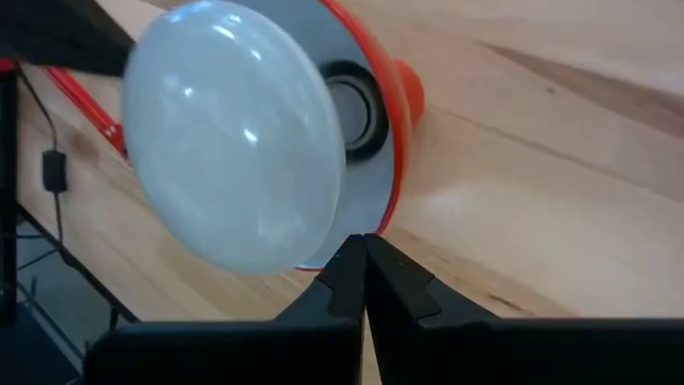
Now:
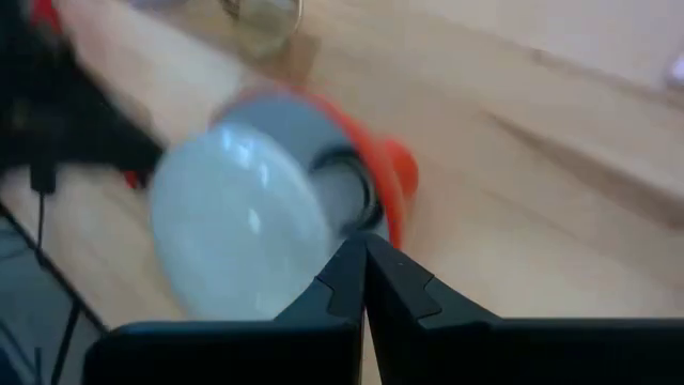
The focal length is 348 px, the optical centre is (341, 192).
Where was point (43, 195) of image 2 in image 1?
[57, 192]
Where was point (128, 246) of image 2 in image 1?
[143, 235]
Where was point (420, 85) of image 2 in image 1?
[416, 25]
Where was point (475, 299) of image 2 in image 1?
[495, 249]
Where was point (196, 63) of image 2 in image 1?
hidden
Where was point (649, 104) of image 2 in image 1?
[682, 5]
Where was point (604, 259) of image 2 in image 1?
[634, 190]
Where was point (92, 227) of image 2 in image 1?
[107, 220]
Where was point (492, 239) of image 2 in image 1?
[508, 183]
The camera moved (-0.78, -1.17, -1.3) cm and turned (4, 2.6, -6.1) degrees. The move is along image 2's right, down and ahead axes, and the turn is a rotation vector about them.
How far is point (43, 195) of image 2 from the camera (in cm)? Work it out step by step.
In image 1: (57, 192)
Lens distortion: small
Without the rotation = (57, 192) rotated by (-4, -2.6, 6.1) degrees = (30, 185)
Parallax in x = 30 - 43 = -13 px
Pixels from centre = 30 - 341 = -311 px
Depth = (focal length × move right - pixels from centre × move ahead) / parallax = (348 × (-0.78) - (-311) × (-1.3)) / (-13) = (-271.44 - 404.3) / (-13) = -675.74 / (-13) = 52.0 cm
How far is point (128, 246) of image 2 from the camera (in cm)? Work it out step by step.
In image 1: (143, 235)
Lens distortion: small
Without the rotation = (143, 235) rotated by (-4, -2.6, 6.1) degrees = (115, 238)
Parallax in x = 115 - 128 = -13 px
Pixels from centre = 115 - 341 = -226 px
Depth = (focal length × move right - pixels from centre × move ahead) / parallax = (348 × (-0.78) - (-226) × (-1.3)) / (-13) = (-271.44 - 293.8) / (-13) = -565.24 / (-13) = 43.5 cm
